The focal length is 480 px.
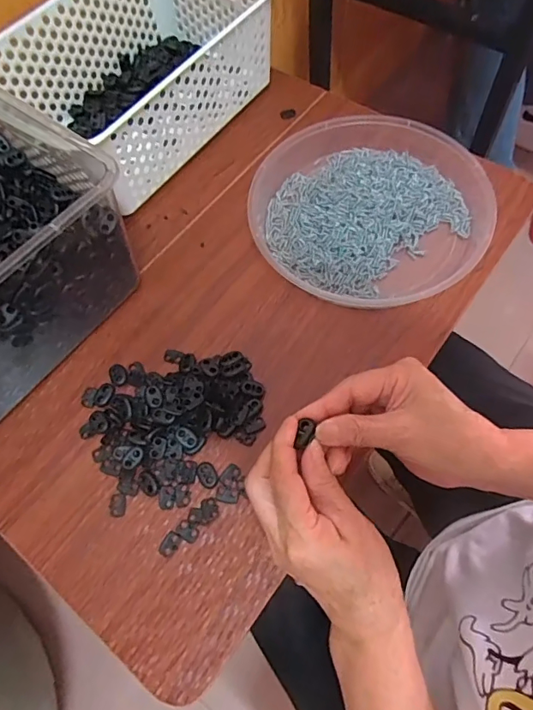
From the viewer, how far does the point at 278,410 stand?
417 millimetres

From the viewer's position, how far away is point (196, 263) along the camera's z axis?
0.50 meters

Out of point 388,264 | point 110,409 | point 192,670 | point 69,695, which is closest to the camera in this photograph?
point 192,670

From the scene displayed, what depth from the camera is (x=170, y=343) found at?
0.46 meters

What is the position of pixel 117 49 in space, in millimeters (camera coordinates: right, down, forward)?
(-188, -389, 602)

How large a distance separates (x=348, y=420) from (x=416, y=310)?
0.18 meters

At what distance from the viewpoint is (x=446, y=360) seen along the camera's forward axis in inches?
19.06

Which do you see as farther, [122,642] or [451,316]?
[451,316]

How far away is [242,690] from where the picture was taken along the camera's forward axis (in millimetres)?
792

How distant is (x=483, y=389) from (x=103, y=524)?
0.37m

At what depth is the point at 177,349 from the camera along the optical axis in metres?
0.45

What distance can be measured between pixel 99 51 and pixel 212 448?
20.16 inches

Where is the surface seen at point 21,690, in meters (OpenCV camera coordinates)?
(-0.307, 0.422, 0.626)

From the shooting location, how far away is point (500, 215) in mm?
471

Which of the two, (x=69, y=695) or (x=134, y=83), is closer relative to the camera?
(x=134, y=83)

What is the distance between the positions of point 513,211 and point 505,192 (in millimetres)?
21

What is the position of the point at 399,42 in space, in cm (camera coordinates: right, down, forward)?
(32.8, -76.7, 114.0)

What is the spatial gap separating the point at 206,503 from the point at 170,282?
0.22 metres

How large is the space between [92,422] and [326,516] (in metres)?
0.23

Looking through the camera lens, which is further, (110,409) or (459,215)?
(459,215)

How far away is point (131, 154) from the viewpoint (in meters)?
0.47

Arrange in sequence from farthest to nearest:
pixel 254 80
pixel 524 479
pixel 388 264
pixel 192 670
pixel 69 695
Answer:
pixel 69 695, pixel 254 80, pixel 388 264, pixel 192 670, pixel 524 479

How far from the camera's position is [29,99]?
0.55 metres
